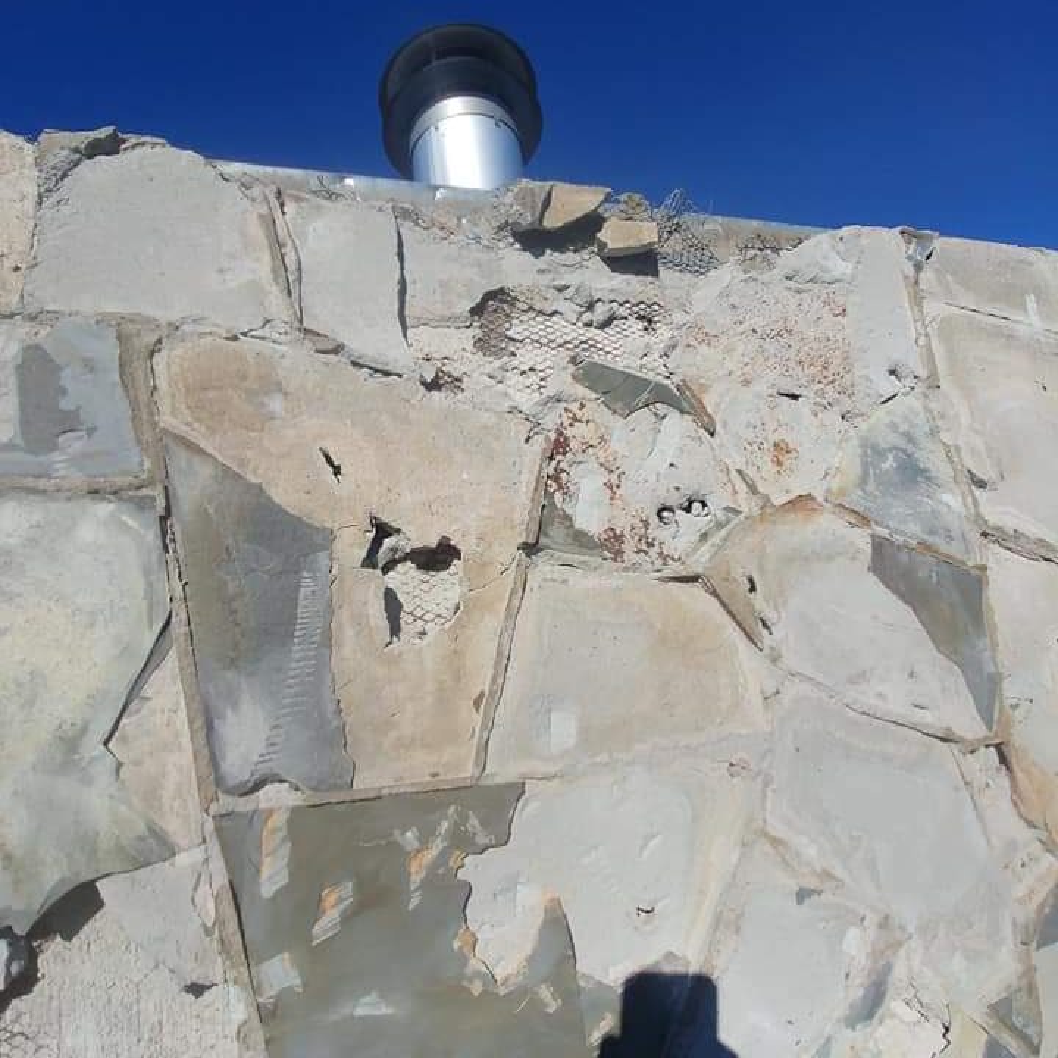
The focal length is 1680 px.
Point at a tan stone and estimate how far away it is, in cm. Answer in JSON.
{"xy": [371, 490], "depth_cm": 150.0}
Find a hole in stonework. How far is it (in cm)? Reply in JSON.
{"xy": [416, 582], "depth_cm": 151.9}
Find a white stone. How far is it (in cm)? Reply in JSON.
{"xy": [897, 839], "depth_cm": 164.9}
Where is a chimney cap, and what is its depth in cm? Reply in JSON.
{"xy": [456, 77], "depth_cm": 254.9}
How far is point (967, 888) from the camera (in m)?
1.67
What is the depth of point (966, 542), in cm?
178.5
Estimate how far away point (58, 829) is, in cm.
132.2
